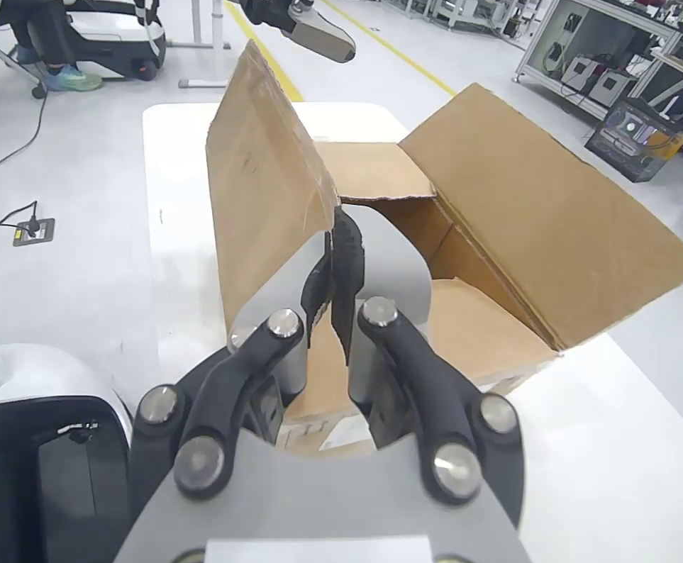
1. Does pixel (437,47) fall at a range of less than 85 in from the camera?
no
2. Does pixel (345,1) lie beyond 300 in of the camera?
no
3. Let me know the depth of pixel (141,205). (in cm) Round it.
about 126 cm
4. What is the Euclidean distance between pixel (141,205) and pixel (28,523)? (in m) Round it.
about 1.03 m
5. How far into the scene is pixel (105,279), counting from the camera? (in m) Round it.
about 1.05 m
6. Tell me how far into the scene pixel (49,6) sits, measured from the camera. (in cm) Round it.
about 135 cm
